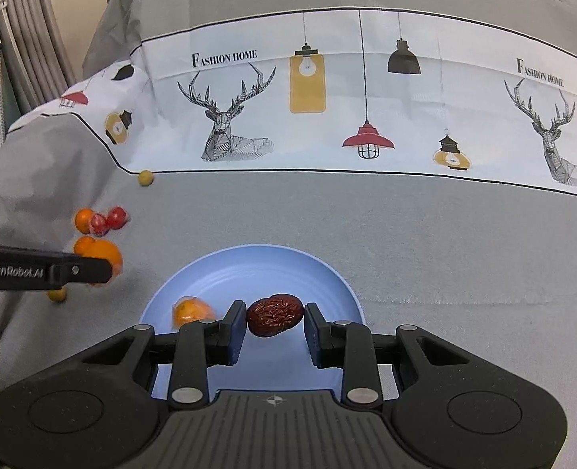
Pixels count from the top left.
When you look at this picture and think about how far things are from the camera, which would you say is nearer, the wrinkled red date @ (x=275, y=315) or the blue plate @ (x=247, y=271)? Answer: wrinkled red date
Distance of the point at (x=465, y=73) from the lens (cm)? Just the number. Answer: 38.6
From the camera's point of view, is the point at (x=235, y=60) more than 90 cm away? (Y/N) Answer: N.
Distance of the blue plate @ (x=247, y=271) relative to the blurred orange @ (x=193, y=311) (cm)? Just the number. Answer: 7.6
